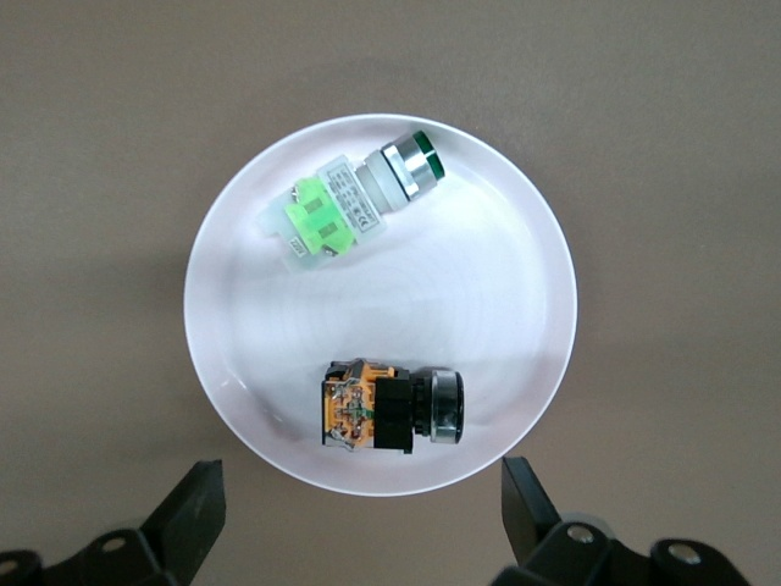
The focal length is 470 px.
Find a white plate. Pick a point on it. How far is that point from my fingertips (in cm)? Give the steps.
Where the fingertips would meet: at (362, 466), depth ≈ 16.4 cm
White plate: at (465, 286), depth ≈ 23.7 cm
Ahead = object depth − fingertip depth = 23.7 − 16.4 = 7.3 cm
Right of the fingertips ≈ 4.7 cm
Down from the fingertips ≈ -6.4 cm
Total distance = √(ahead² + right² + down²) = √(7.3² + 4.7² + (-6.4)²) = 10.8 cm
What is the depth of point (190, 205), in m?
0.23
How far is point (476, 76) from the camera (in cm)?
21.9
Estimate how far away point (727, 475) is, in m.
0.26
